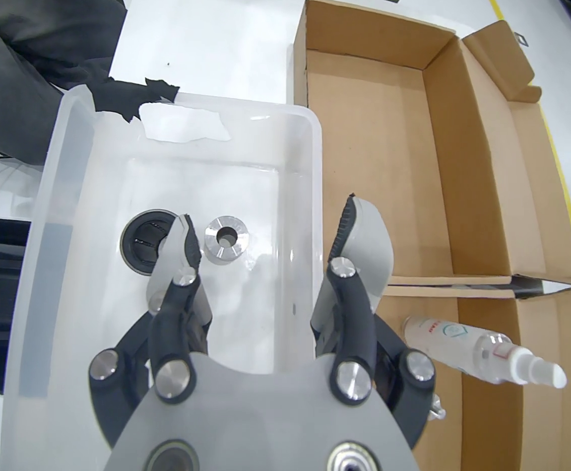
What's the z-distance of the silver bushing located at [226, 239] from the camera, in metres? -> Around 0.222 metres.
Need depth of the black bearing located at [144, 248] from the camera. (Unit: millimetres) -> Around 198 millimetres.
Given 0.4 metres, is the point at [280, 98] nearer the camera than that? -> Yes.
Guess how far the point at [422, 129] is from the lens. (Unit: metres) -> Around 0.325 metres.
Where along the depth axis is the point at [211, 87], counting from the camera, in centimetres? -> Around 28.0 centimetres.
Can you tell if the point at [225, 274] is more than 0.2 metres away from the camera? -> Yes.
